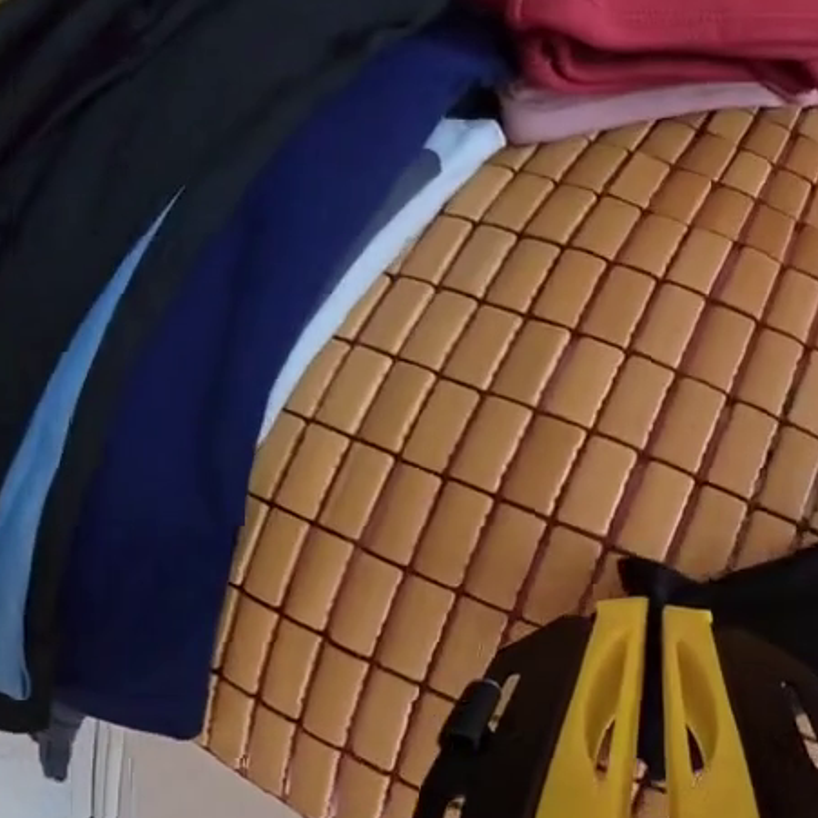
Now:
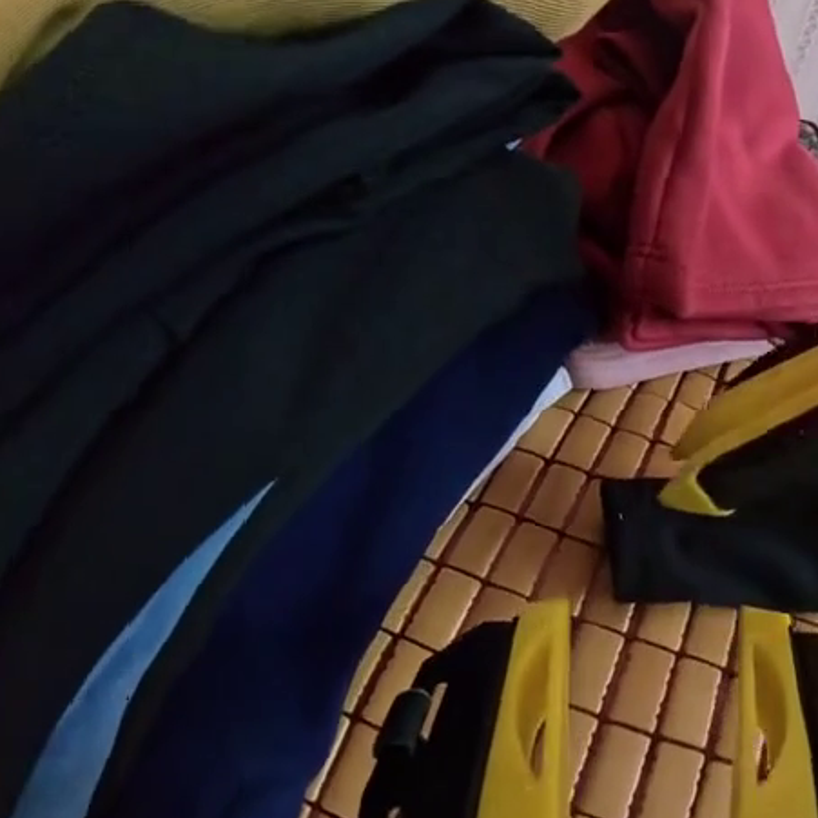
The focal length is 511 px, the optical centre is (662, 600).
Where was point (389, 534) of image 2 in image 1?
[254, 322]
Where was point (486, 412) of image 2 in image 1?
[350, 181]
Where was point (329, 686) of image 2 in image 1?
[220, 476]
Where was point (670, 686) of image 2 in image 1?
[574, 464]
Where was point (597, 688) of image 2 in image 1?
[494, 463]
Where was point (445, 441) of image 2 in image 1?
[303, 219]
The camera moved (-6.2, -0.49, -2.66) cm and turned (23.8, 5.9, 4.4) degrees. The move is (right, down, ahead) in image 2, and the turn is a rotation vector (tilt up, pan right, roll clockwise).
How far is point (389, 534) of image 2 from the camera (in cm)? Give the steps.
Match in image 1: (254, 322)
Lens distortion: too large to triangulate
Estimated depth ≈ 16.1 cm
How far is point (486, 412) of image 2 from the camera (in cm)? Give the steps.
Match in image 1: (350, 181)
Lens distortion: too large to triangulate
Estimated depth ≈ 17.7 cm
